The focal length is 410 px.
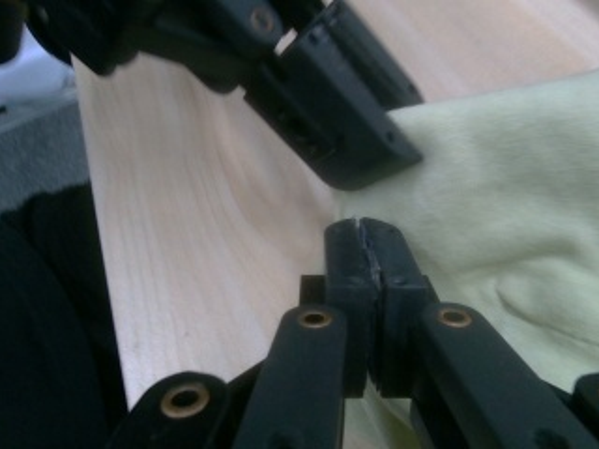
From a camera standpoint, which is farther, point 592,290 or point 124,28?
point 592,290

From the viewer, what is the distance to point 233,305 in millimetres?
126

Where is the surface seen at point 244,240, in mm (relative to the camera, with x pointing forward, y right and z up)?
(136, -18, -5)

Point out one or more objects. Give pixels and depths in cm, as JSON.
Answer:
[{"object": "cloth", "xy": [562, 206], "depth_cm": 9.5}]

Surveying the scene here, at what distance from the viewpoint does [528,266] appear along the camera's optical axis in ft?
0.292

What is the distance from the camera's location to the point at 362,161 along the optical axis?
9.8 cm

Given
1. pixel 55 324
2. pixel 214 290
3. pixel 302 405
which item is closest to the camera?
pixel 302 405

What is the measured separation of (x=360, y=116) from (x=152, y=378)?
0.094 m

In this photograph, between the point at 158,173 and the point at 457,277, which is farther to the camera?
the point at 158,173

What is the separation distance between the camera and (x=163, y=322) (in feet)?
0.418

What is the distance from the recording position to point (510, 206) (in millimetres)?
98

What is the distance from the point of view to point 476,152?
97 millimetres

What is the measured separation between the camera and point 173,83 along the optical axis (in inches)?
7.03

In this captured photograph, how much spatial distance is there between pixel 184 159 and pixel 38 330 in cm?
14.5

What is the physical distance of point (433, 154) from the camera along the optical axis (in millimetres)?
94

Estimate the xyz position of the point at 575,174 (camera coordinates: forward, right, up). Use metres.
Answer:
(0.092, 0.065, 0.012)

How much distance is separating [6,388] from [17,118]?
114.2cm

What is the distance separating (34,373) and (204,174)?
152mm
